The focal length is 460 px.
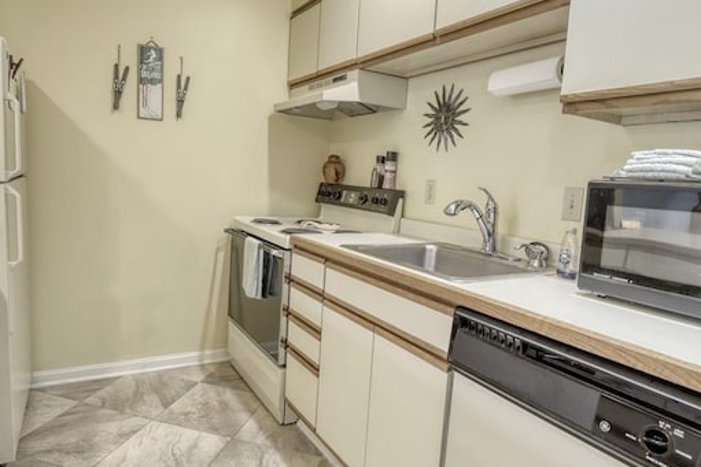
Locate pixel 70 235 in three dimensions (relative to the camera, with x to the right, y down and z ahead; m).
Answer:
(-1.55, 0.01, 2.44)

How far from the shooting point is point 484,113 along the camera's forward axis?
78.0 inches

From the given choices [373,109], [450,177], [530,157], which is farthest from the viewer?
[373,109]

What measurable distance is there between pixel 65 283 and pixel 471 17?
2415mm

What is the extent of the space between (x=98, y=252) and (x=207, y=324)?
80 cm

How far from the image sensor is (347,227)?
2735 millimetres

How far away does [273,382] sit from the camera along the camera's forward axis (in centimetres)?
225

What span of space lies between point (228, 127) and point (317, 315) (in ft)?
4.85

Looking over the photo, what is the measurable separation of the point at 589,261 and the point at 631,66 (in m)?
0.51

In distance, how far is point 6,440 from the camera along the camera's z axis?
5.53ft

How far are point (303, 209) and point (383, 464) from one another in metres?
1.88

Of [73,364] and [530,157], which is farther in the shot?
[73,364]

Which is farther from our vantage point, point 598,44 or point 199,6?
point 199,6

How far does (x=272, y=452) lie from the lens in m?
2.02

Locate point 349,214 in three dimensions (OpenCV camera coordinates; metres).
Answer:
(-0.01, -0.11, 2.77)

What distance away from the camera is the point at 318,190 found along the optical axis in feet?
10.1

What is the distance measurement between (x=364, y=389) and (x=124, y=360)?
176cm

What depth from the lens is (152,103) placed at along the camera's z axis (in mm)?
2549

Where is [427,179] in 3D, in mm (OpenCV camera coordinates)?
(378, -269, 2282)

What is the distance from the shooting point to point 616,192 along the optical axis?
1.19m

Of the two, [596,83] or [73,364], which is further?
[73,364]

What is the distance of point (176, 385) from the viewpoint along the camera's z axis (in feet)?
8.46

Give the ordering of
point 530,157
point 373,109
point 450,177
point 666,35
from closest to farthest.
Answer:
point 666,35 < point 530,157 < point 450,177 < point 373,109
